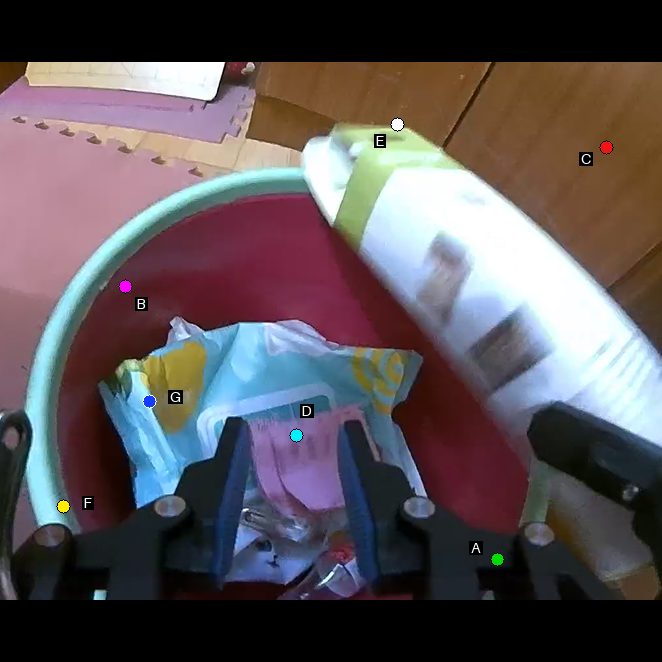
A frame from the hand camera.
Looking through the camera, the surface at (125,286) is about 164 mm away.
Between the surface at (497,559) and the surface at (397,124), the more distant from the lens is the surface at (397,124).
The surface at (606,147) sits 301 mm from the camera.
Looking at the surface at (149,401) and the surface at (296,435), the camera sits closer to the surface at (149,401).
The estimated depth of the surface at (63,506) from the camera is 95 mm.
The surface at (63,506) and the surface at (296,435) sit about 142 mm from each other.
